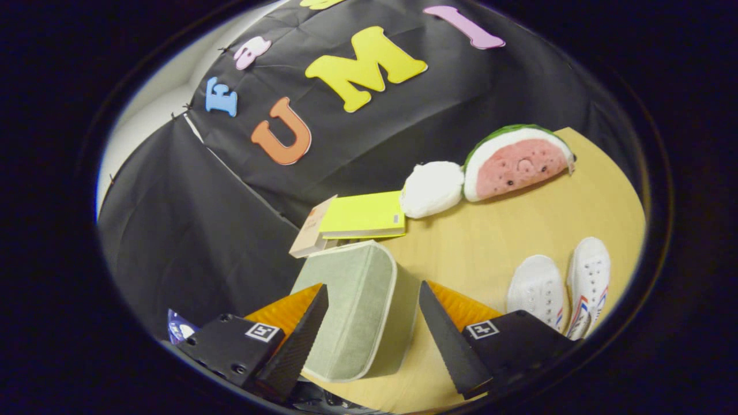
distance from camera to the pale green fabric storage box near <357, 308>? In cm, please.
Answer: 21.7 centimetres
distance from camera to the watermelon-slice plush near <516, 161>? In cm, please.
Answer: 27.6 centimetres
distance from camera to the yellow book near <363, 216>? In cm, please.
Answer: 52.4 centimetres
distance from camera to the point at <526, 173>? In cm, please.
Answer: 27.4 centimetres
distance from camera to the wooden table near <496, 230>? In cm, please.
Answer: 31.6 centimetres
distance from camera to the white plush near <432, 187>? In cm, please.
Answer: 40.3 centimetres
